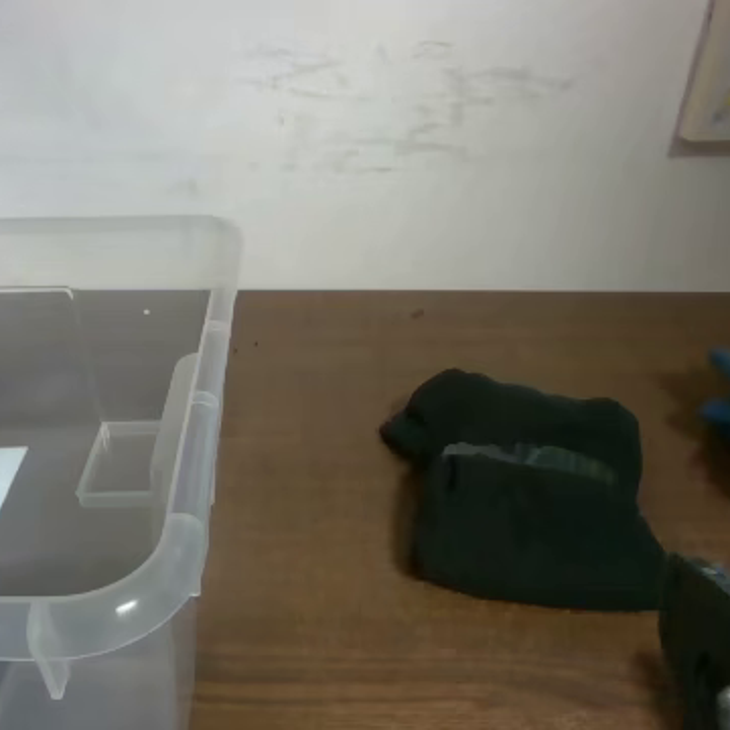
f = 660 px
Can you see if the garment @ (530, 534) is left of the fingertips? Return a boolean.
false
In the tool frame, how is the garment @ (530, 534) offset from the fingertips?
right 0.112 metres / down 0.130 metres / forward 0.175 metres
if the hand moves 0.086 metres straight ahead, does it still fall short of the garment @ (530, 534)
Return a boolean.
true
